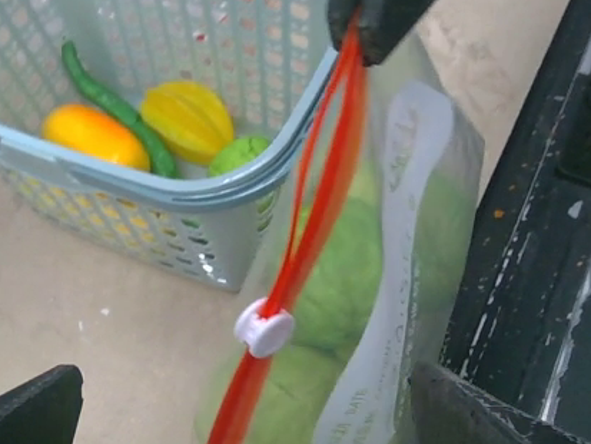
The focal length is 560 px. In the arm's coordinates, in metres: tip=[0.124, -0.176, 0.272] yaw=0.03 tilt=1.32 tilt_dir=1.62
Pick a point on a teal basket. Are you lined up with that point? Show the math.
Teal basket: pixel (155, 10)
Where the gripper would land if lowered vertically: (246, 380)
Error right in the image ≈ -0.096 m
Error up in the image ≈ 0.350 m
Image right, in the arm's axes = (cos(yaw), sin(yaw)) = (cos(0.03), sin(0.03)) = (1.000, 0.030)
Image up, in the arm's axes = (-sin(yaw), cos(yaw)) = (-0.030, 1.000)
Move = error right · image right + error up · image up = -0.096 · (1.000, 0.030) + 0.350 · (-0.030, 1.000) = (-0.106, 0.347) m
Target = tip + move = (0.124, -0.176) + (-0.106, 0.347) = (0.018, 0.171) m
Length of the move = √((-0.106)² + 0.347²) = 0.363 m
Lined up (within 0.02 m)? 0.363 ≥ 0.02, so no
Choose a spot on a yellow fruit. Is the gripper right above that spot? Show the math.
Yellow fruit: pixel (183, 111)
Where the gripper would land if lowered vertically: (246, 380)
Error right in the image ≈ -0.081 m
Error up in the image ≈ 0.299 m
Image right, in the arm's axes = (cos(yaw), sin(yaw)) = (cos(0.03), sin(0.03)) = (1.000, 0.030)
Image up, in the arm's axes = (-sin(yaw), cos(yaw)) = (-0.030, 1.000)
Move = error right · image right + error up · image up = -0.081 · (1.000, 0.030) + 0.299 · (-0.030, 1.000) = (-0.090, 0.297) m
Target = tip + move = (0.124, -0.176) + (-0.090, 0.297) = (0.034, 0.121) m
Length of the move = √((-0.090)² + 0.297²) = 0.310 m
Lined up (within 0.02 m)? 0.310 ≥ 0.02, so no
